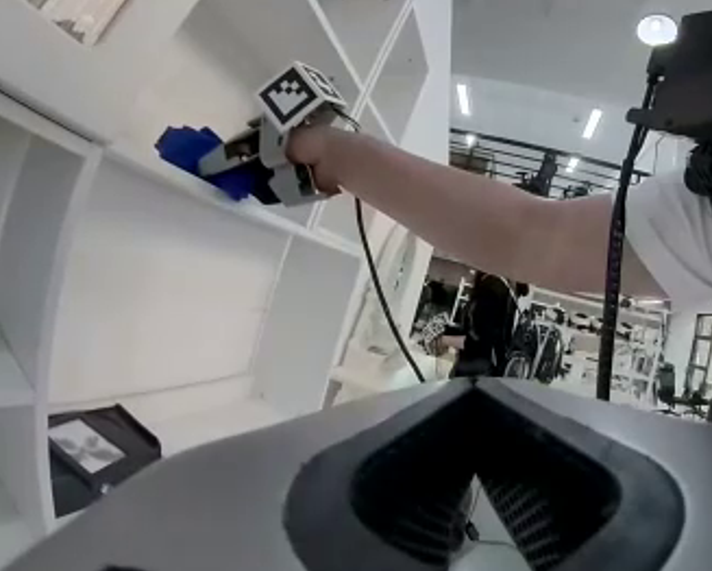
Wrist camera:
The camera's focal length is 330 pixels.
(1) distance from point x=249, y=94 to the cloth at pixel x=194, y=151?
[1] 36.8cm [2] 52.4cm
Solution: [1] 36.8cm
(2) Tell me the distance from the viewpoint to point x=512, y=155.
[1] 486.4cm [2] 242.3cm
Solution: [1] 486.4cm
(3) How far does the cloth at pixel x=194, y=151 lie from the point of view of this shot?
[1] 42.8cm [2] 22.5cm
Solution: [1] 42.8cm
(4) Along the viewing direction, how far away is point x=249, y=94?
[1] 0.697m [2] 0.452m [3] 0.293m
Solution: [1] 0.697m
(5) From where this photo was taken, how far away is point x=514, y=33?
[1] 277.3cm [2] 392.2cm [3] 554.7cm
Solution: [2] 392.2cm
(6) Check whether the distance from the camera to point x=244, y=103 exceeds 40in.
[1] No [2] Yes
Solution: [1] No
